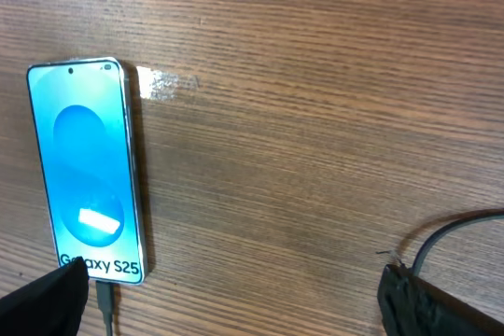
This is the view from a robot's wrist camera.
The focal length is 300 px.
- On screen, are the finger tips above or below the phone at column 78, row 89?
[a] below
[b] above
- a
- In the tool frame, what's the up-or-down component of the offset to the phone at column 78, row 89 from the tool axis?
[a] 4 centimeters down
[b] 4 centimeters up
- b
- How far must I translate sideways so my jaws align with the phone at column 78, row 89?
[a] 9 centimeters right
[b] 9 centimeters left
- b
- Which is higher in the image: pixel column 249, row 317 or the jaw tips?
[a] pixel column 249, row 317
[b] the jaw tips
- b
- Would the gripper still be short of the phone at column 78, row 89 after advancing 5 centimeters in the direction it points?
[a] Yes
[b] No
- a
